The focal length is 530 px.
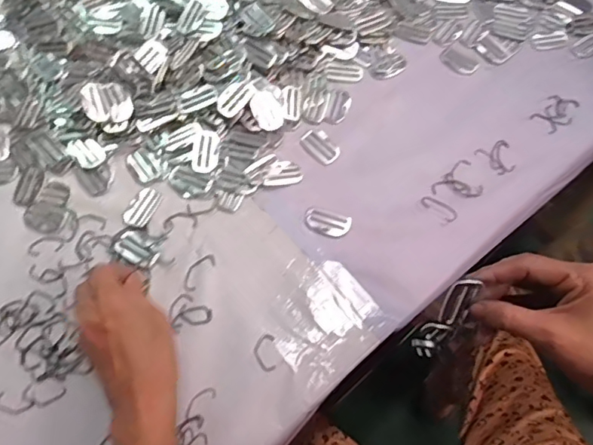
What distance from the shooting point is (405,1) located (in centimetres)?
68.2

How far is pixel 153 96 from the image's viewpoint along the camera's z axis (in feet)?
1.972

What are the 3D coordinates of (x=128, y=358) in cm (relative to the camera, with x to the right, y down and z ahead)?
(-12.2, 9.9, 39.2)

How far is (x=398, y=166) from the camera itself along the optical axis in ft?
1.928

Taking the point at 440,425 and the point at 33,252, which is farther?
the point at 440,425

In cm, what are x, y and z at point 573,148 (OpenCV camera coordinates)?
(31.9, -8.6, 59.0)

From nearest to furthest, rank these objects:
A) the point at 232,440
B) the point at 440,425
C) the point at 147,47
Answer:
the point at 232,440 < the point at 147,47 < the point at 440,425

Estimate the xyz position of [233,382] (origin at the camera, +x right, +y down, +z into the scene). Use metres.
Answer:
(-0.058, 0.149, 0.495)

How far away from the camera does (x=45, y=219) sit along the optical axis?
22.52 inches

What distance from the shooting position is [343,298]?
525 mm

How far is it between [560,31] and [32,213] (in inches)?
26.21

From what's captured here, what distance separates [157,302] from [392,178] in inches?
10.97

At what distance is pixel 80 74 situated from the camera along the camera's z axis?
24.18 inches

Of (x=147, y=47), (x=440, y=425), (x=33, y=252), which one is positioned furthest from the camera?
(x=440, y=425)

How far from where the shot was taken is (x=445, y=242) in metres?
0.541

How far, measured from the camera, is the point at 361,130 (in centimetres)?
60.2

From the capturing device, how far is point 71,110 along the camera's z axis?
0.595 meters

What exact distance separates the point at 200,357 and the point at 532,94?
1.589 feet

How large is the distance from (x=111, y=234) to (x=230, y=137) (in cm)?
16.3

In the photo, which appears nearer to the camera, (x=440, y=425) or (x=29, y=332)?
(x=29, y=332)

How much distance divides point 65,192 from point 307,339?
30.2cm

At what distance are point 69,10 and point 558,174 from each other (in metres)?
0.614
